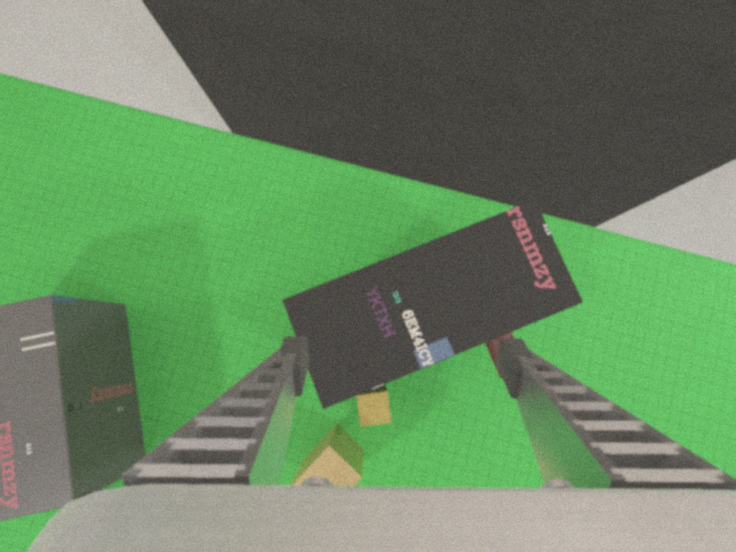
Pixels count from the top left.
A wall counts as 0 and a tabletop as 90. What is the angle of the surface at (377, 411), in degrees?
90
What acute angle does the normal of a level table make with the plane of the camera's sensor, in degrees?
82
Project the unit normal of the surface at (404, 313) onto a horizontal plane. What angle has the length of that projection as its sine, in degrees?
0
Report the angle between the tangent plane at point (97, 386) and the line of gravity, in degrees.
0
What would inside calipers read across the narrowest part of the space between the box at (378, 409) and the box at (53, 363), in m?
0.194
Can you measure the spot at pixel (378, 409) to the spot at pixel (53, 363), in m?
0.233
